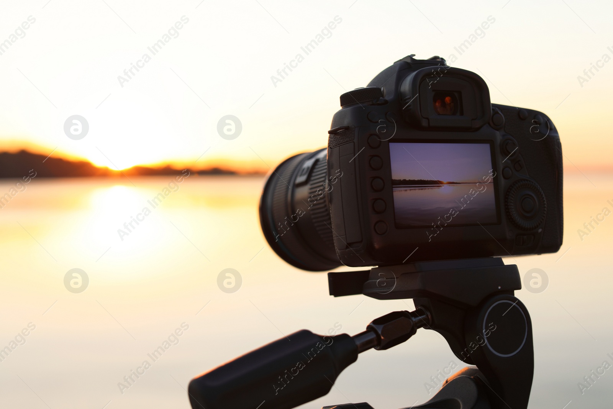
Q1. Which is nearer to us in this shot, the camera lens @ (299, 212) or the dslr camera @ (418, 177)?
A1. the dslr camera

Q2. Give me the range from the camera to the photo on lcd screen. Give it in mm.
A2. ~466 millimetres

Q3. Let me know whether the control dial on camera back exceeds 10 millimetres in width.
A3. yes

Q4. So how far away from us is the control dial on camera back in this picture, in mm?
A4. ~489 millimetres

